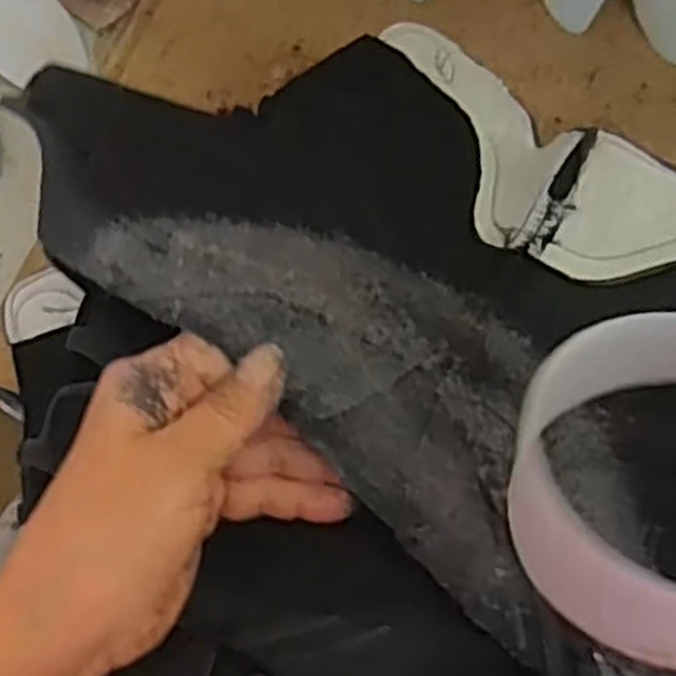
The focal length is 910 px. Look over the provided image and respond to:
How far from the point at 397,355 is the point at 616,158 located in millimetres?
121

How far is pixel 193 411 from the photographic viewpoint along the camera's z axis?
0.303 meters

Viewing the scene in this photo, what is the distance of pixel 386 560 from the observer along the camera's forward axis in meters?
0.369

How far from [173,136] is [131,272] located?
7.5 centimetres

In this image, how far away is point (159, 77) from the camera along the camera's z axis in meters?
0.526

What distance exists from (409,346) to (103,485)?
0.405 ft

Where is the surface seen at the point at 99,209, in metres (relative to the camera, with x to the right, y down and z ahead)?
(-0.097, -0.052, 0.361)

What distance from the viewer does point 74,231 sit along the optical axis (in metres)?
0.356

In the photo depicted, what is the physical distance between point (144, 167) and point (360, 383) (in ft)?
0.430

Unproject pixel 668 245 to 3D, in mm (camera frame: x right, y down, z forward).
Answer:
(125, -36, 356)

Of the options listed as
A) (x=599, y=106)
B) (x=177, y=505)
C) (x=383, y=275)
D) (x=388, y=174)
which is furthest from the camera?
(x=599, y=106)

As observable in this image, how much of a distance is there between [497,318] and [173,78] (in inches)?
10.75

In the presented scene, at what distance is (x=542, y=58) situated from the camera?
537 mm

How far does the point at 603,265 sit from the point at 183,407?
0.555ft

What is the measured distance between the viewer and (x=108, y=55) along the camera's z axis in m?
0.529

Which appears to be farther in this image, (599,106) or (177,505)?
(599,106)

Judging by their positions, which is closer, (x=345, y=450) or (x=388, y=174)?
(x=345, y=450)

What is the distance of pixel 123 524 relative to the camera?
0.914 feet

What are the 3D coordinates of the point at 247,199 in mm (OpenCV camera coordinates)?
(-37, -57, 369)

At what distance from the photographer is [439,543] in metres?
0.342

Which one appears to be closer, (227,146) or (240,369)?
(240,369)

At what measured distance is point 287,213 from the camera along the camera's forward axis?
0.366 m

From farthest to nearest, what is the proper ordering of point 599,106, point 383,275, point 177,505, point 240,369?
point 599,106
point 383,275
point 240,369
point 177,505
